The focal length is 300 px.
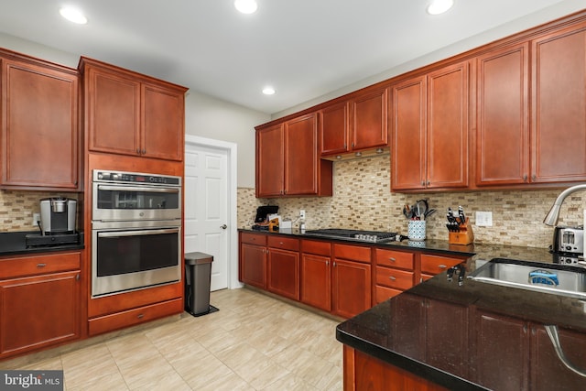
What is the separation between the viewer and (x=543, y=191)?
2342 millimetres

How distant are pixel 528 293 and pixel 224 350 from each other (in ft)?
7.42

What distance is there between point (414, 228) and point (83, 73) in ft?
11.0

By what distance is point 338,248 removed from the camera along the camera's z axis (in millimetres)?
3051

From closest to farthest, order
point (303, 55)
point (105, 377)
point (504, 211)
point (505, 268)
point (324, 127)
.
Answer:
1. point (505, 268)
2. point (105, 377)
3. point (504, 211)
4. point (303, 55)
5. point (324, 127)

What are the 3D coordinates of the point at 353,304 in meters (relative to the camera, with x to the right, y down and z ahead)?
(0.60, 1.07, 2.90)

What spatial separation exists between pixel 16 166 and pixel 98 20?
1.38 meters

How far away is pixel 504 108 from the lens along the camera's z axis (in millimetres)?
2279

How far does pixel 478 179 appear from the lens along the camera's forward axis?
2387mm

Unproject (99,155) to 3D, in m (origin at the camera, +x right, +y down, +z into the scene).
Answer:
(-1.72, -0.36, 2.63)

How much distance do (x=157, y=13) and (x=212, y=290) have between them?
331 cm

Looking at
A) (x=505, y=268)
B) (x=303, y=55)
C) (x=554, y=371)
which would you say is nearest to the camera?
(x=554, y=371)

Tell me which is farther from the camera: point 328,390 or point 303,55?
point 303,55

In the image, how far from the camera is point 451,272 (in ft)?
4.65

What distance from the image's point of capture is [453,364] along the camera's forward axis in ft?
2.00

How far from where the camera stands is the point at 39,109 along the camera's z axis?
2539 millimetres

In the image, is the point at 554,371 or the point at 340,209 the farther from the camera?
the point at 340,209

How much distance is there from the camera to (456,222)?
255 cm

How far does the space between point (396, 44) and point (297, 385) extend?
3.01 metres

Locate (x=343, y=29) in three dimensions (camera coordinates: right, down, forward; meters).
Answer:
(0.44, -1.45, 2.58)

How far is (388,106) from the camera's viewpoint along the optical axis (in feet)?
9.74

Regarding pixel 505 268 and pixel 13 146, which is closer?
pixel 505 268

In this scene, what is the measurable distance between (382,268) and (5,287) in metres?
2.99
